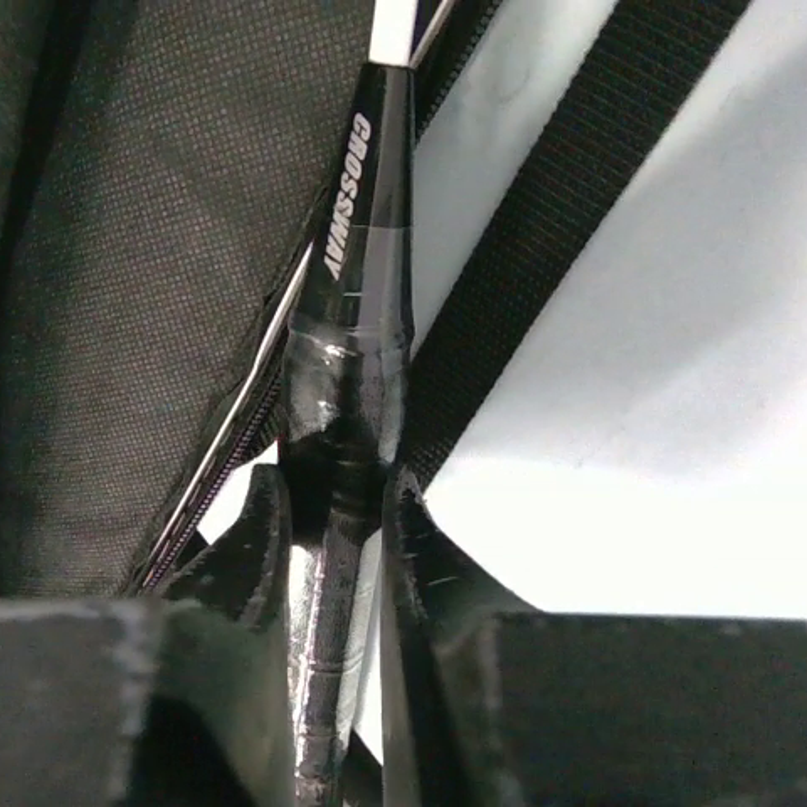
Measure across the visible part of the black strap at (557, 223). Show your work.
Actual size ~ 1.8 cm
Endpoints: (508, 191), (585, 242)
Size in the image = sqrt((585 - 508)**2 + (242 - 191)**2) = 92 px
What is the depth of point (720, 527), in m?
0.13
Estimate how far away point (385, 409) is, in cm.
11.8
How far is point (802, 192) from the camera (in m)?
0.11
